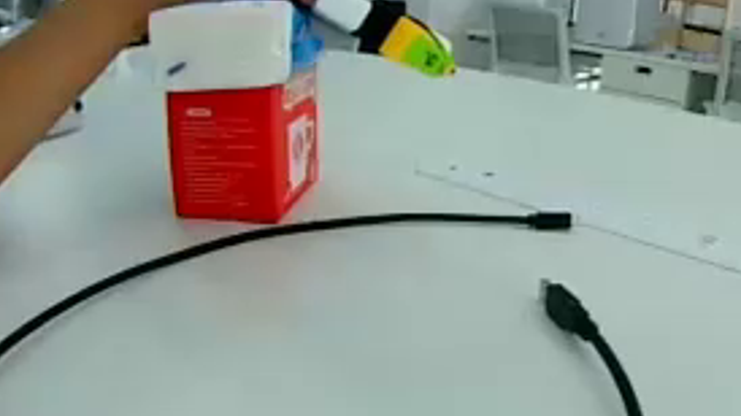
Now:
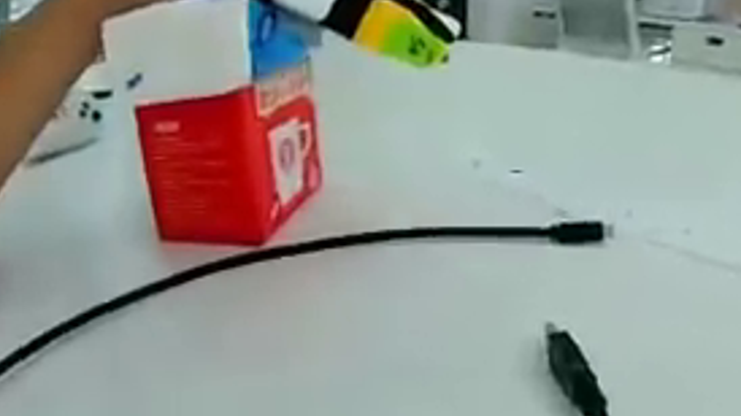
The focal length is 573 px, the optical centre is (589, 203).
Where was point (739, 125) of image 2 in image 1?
[680, 145]
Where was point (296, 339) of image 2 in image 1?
[331, 294]
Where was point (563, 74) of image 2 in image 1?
[511, 94]
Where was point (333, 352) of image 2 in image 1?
[368, 303]
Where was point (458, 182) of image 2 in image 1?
[439, 181]
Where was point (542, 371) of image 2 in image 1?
[540, 316]
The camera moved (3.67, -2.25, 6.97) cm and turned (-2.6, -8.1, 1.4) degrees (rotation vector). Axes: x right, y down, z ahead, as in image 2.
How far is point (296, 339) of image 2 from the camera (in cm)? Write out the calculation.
Same point in image 1: (331, 294)
Lens distortion: too large to triangulate
Estimated depth ≈ 22.7 cm
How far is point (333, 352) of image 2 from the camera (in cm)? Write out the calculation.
Same point in image 1: (368, 303)
Lens distortion: too large to triangulate
Estimated depth ≈ 22.2 cm
